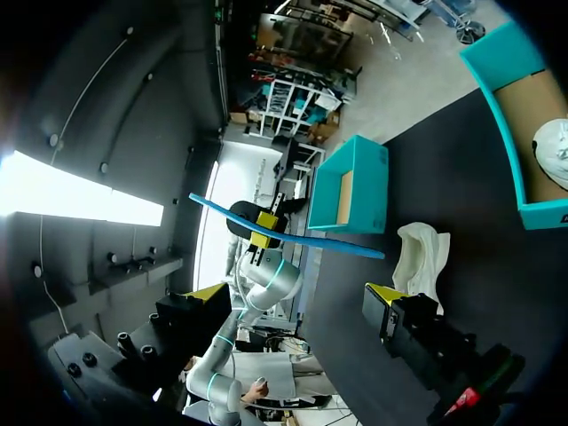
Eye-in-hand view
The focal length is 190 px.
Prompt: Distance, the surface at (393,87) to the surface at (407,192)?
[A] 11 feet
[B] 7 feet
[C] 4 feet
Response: [B] 7 feet

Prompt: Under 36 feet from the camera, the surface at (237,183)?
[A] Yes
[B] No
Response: [A] Yes

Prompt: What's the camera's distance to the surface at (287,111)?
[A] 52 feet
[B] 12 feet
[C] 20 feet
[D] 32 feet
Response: [B] 12 feet

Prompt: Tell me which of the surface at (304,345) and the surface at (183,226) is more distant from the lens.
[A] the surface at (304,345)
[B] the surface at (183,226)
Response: [B] the surface at (183,226)

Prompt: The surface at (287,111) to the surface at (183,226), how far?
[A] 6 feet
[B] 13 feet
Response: [B] 13 feet

